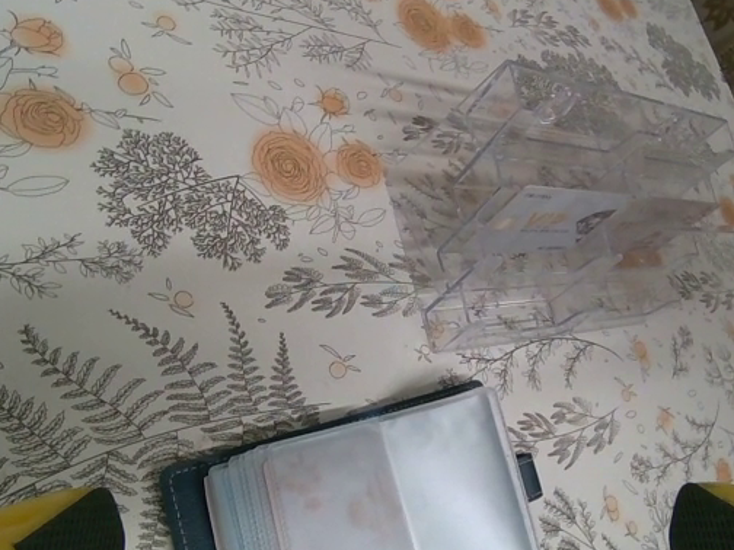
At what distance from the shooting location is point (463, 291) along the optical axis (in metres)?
0.315

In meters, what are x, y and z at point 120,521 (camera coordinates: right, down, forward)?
(-0.042, 0.042, 0.095)

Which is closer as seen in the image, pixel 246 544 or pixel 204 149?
pixel 246 544

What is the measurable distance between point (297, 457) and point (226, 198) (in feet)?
0.392

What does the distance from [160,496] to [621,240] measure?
291 mm

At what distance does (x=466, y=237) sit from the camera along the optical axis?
277 millimetres

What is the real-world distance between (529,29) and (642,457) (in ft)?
1.105

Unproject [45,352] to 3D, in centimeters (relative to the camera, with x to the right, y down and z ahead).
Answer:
(-11.2, 2.7, 19.9)

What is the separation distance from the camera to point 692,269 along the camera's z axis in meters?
0.461

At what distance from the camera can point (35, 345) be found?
7.81 inches

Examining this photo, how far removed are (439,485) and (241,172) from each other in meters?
0.168

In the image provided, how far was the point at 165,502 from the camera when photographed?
198mm

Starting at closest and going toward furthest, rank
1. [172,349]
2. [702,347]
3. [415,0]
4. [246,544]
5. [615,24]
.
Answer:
[246,544] < [172,349] < [415,0] < [702,347] < [615,24]

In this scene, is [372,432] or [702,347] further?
[702,347]

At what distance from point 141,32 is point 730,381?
1.521 feet

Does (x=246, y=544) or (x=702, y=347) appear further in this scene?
(x=702, y=347)

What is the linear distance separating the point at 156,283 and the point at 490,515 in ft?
0.573

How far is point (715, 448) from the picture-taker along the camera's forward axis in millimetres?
386

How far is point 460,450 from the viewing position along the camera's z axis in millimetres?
246

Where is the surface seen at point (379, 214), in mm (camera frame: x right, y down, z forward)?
(7, -32, 304)

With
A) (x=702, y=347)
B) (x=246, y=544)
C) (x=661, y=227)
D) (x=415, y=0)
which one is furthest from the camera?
(x=702, y=347)

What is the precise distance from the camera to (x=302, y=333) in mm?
254

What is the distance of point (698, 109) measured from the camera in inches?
23.33
